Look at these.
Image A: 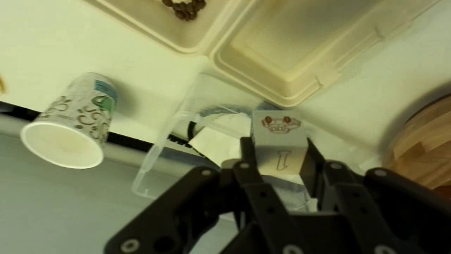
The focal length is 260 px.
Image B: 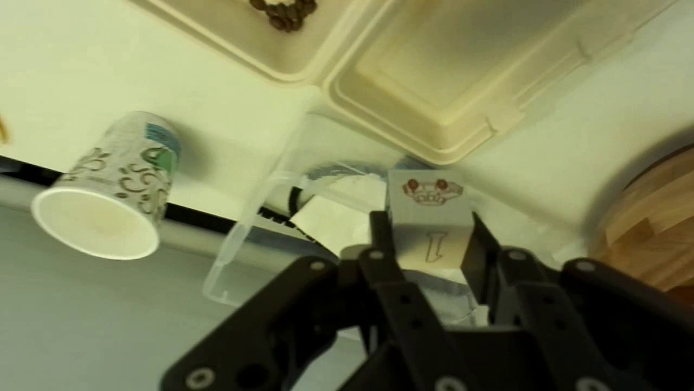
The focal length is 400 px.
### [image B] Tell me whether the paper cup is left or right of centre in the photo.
Left

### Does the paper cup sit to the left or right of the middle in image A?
Left

